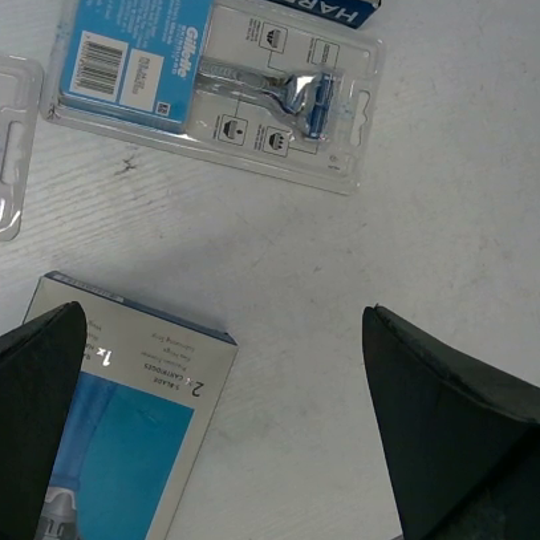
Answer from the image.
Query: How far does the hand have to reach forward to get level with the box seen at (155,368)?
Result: 0.047 m
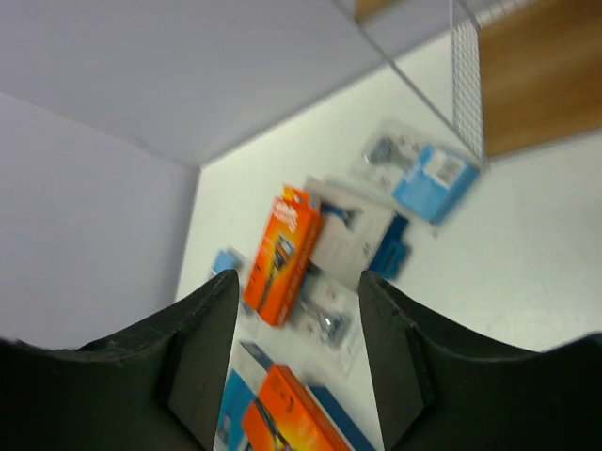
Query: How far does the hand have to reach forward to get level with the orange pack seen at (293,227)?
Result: 0.266 m
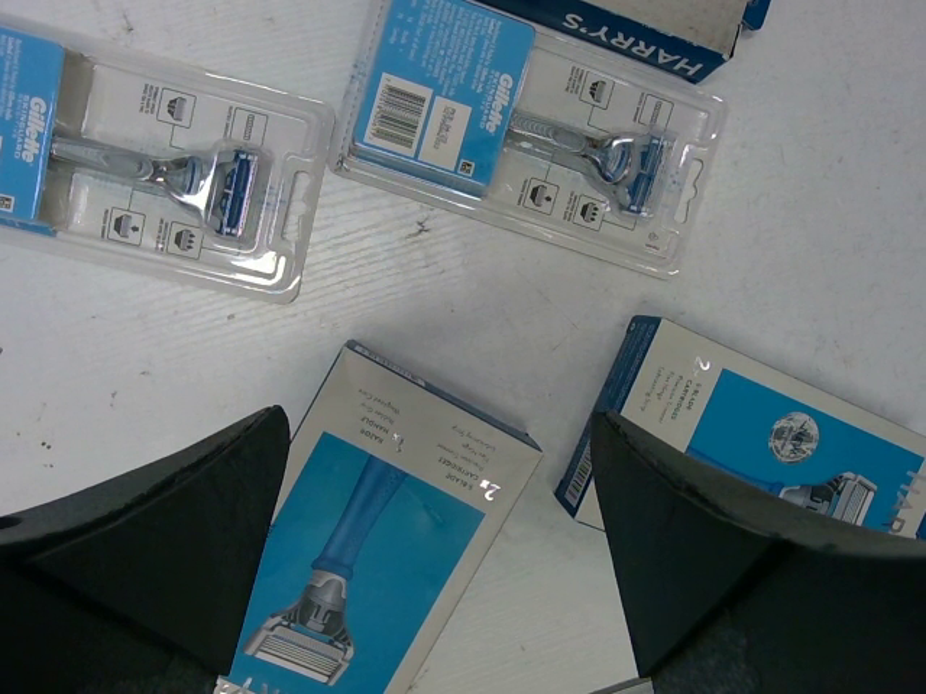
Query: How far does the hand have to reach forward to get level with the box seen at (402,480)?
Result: 0.044 m
